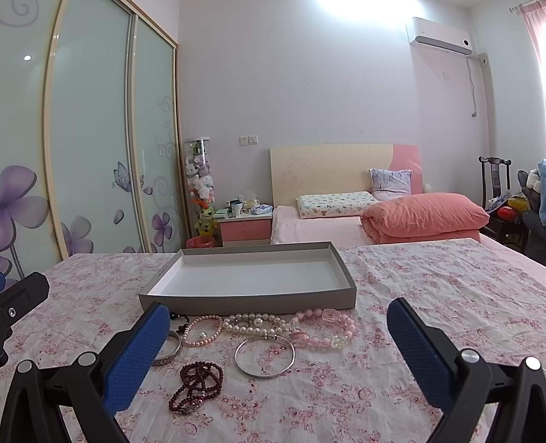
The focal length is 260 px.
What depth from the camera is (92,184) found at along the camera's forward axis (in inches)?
47.10

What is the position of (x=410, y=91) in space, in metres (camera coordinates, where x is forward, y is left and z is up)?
(2.172, -1.391, 1.343)

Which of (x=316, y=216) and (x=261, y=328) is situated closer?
(x=261, y=328)

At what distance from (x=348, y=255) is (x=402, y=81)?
2.492m

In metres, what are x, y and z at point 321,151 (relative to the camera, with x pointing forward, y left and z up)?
(2.311, -0.441, 0.641)

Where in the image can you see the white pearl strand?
(252,325)

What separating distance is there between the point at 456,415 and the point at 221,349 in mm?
289

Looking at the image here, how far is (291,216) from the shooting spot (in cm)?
207.4

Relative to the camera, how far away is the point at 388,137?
2308 millimetres

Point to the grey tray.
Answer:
(250,291)

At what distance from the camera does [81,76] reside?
979 mm

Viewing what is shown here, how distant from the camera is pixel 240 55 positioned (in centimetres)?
217.0

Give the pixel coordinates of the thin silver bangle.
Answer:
(265, 358)

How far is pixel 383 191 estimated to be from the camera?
2.214 metres

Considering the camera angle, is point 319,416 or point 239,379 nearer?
point 319,416

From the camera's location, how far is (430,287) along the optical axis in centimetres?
36.8

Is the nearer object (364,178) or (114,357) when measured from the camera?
(114,357)

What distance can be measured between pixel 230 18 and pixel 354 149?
186.9 cm

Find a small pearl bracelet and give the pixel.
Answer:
(203, 331)

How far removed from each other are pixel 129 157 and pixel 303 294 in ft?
5.515

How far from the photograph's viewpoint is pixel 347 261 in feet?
1.675

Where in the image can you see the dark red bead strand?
[197,386]

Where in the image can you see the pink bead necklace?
(322, 329)
